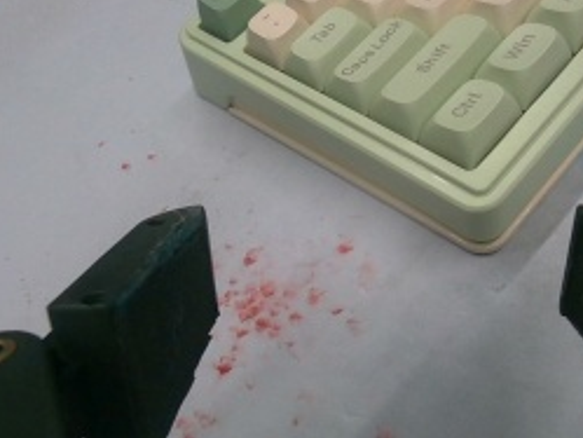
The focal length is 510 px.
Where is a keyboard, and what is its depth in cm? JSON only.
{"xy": [443, 92], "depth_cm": 13.8}
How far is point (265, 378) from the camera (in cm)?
14.3
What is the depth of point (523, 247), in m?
0.140
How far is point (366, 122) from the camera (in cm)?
14.4
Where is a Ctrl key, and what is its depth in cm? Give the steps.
Location: (474, 118)
Edge pixels: (443, 155), (501, 87)
Apparent span = sqrt((501 - 443)^2 + (155 - 87)^2) = 89 px
Real span ≈ 2.2 cm
Distance = focal length * real span / apparent span = 510 * 2.2 / 89 = 12.6 cm
